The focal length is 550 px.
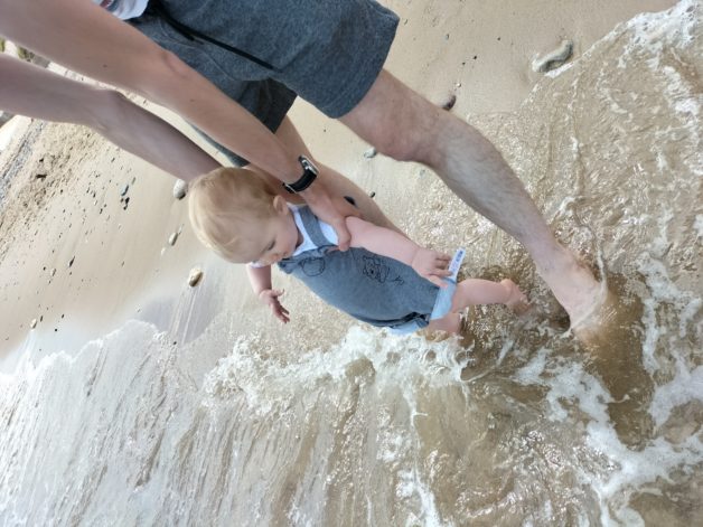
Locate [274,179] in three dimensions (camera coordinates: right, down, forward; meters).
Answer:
(-0.25, -0.28, 1.80)

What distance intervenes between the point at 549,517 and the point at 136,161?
5193 millimetres

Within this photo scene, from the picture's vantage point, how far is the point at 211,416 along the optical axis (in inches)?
121

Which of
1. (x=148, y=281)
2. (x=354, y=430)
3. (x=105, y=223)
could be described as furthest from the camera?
(x=105, y=223)

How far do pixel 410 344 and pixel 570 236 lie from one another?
0.83m

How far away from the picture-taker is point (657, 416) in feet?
5.33

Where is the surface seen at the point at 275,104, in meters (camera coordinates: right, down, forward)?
(-0.27, -0.56, 1.94)

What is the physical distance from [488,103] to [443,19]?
78 cm

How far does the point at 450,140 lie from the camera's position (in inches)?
62.9

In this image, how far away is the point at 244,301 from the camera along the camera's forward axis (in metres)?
3.32

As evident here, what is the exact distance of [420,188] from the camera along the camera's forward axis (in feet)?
9.03

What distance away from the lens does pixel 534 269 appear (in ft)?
6.77

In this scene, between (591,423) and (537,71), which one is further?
(537,71)

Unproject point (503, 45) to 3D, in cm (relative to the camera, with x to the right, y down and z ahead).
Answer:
(73, -106, 265)

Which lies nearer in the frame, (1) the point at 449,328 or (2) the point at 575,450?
(2) the point at 575,450

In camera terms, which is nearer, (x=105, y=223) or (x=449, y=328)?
(x=449, y=328)

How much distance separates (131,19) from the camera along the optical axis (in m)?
1.41

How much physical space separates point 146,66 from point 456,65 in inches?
78.9

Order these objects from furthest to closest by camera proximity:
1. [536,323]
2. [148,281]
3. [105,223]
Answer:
1. [105,223]
2. [148,281]
3. [536,323]

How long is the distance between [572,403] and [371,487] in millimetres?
881

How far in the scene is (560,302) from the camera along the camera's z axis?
1.86 metres

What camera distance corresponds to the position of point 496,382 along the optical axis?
2043mm

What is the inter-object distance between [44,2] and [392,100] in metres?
0.85
